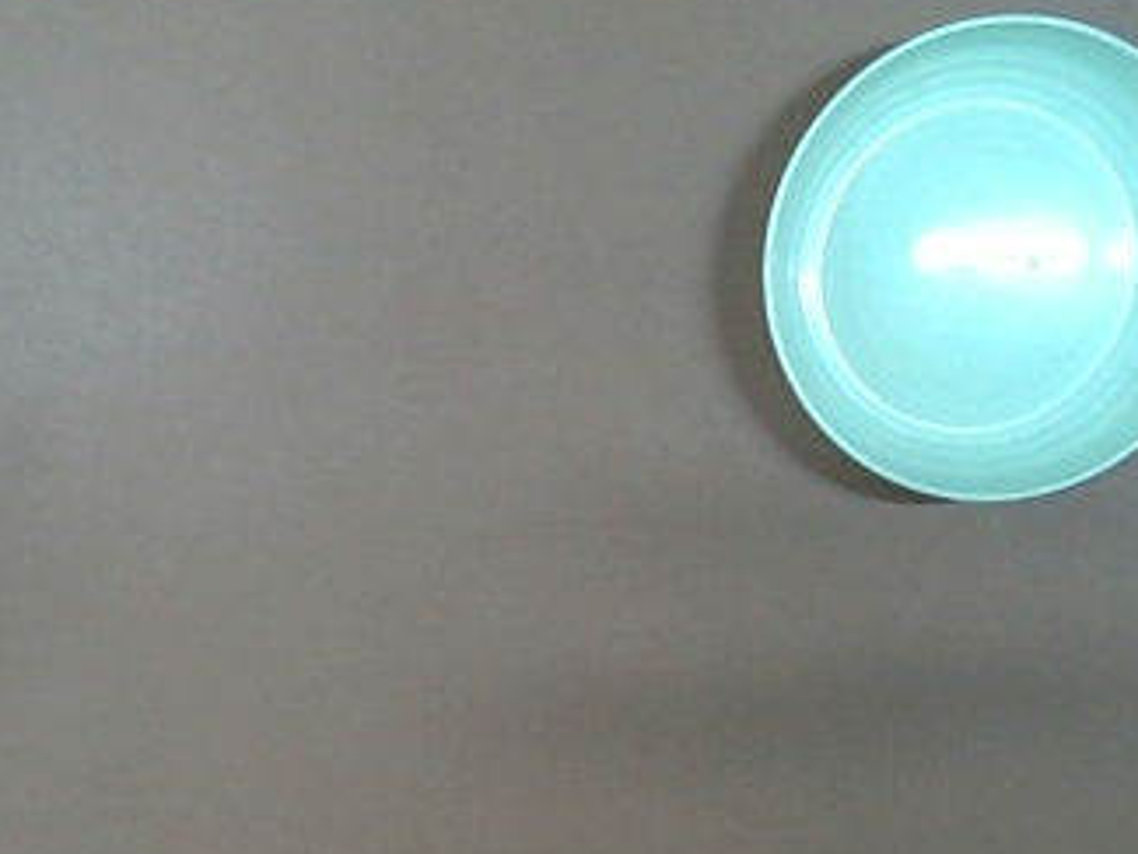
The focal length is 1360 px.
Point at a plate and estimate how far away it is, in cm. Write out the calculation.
Position in the image: (1003, 232)
Edge pixels: (1001, 15), (1001, 498)
Size in pixels = 498 − 15 = 483 px
Actual size ≈ 19.8 cm
Depth = focal length × actual size / size in pixels = 1360 × 19.8 / 483 = 55.8 cm
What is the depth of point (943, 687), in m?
0.612
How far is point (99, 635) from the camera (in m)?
0.612
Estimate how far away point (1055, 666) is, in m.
0.610
